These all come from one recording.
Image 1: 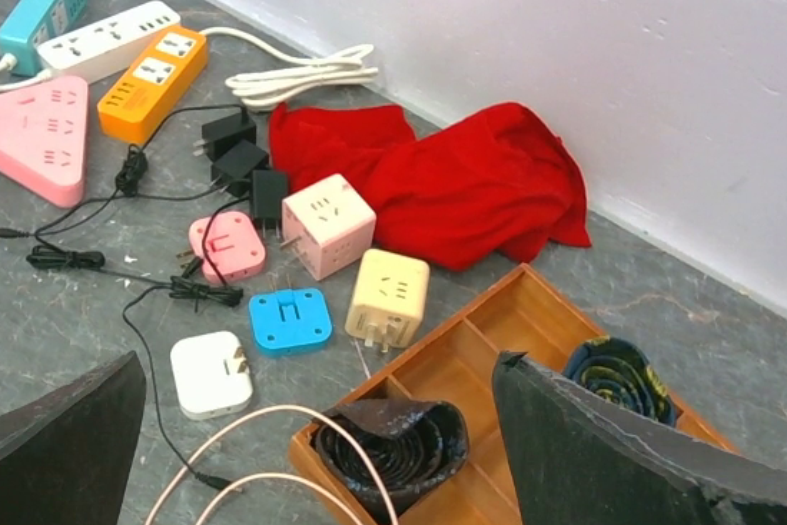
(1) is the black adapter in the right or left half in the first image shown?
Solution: Left
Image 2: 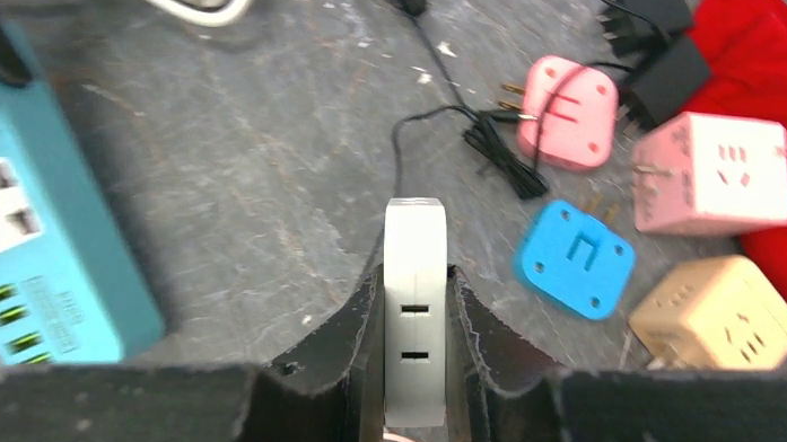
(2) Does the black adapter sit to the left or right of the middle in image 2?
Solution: Right
